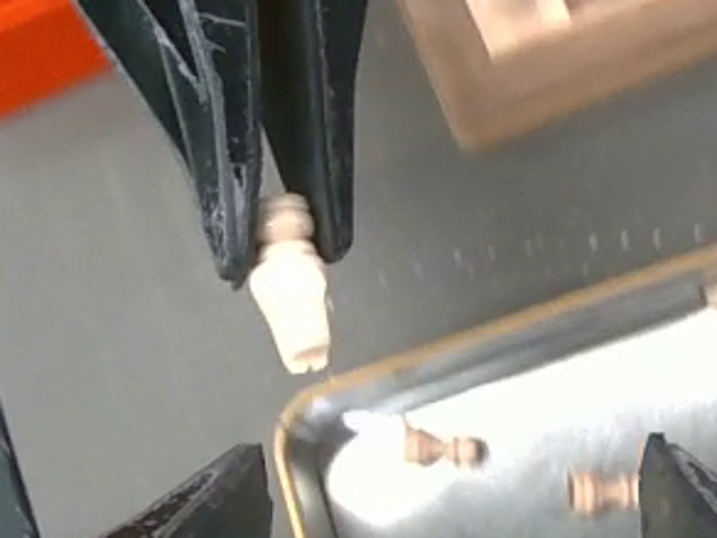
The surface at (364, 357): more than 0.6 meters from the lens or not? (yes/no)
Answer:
No
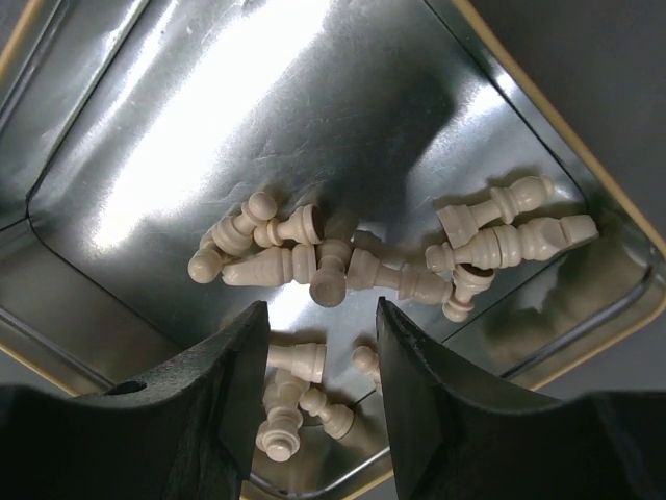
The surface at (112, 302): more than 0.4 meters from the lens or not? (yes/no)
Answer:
No
